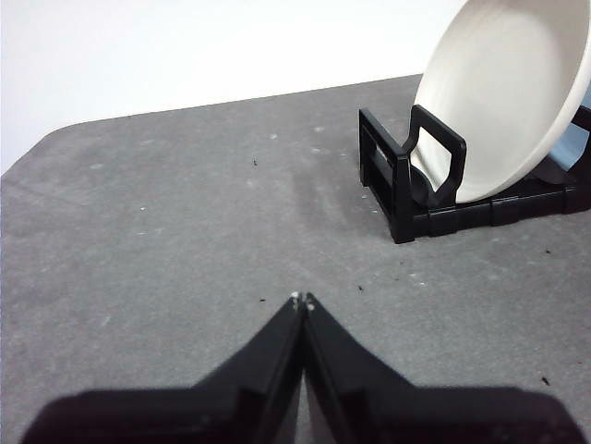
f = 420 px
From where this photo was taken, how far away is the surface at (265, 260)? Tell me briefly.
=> The surface at (265, 260) sits 34.4 cm from the camera.
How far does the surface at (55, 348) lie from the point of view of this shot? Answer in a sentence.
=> Measured from the camera, the surface at (55, 348) is 28.7 cm away.
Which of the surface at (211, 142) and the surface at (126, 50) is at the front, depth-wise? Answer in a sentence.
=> Of the surface at (211, 142) and the surface at (126, 50), the one in front from the camera's view is the surface at (211, 142).
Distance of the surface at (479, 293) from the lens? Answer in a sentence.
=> In this image, the depth of the surface at (479, 293) is roughly 28.9 cm.
